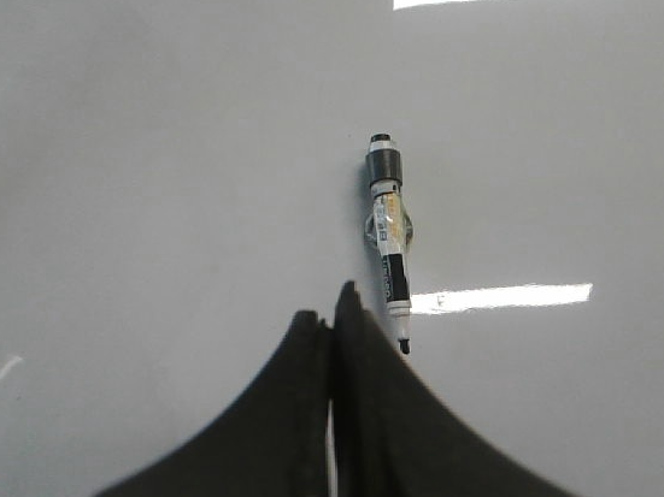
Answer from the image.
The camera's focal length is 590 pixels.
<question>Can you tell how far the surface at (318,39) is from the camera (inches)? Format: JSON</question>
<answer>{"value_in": 16.0}</answer>
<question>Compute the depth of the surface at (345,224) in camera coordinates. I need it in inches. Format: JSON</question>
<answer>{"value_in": 15.3}</answer>
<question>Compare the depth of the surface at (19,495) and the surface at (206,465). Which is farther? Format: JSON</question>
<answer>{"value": "surface at (19,495)"}</answer>
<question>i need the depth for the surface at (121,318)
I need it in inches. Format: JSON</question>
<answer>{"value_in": 15.0}</answer>
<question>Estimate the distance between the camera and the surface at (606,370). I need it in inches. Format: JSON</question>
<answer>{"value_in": 14.3}</answer>
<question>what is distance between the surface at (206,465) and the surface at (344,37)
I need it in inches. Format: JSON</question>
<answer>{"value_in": 14.9}</answer>
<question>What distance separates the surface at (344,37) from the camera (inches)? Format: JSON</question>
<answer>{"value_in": 16.0}</answer>
